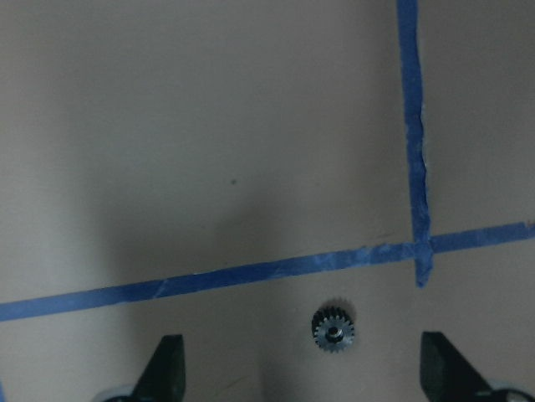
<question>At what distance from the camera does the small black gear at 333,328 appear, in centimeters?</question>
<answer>20.5 centimeters</answer>
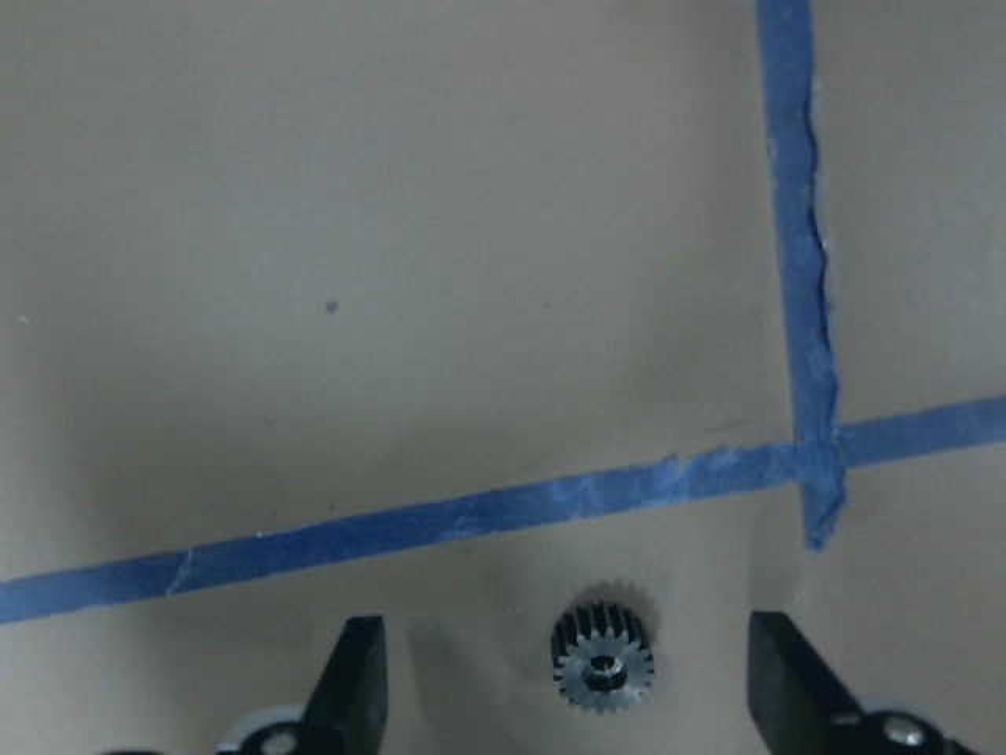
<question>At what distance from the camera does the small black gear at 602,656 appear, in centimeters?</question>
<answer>15.9 centimeters</answer>
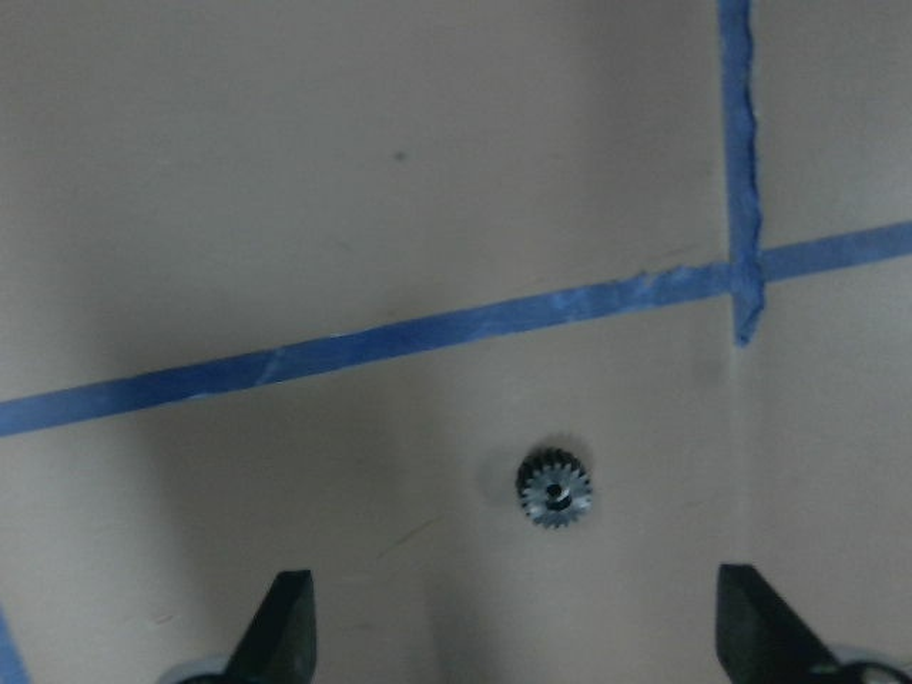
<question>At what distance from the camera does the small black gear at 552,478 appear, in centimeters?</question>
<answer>19.3 centimeters</answer>
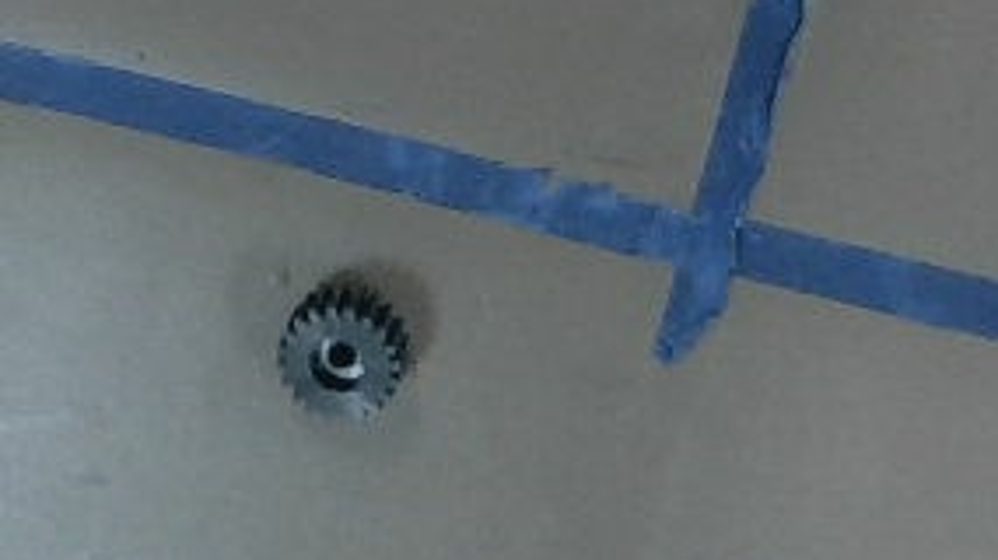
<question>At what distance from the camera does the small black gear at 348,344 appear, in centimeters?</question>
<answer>28.2 centimeters</answer>
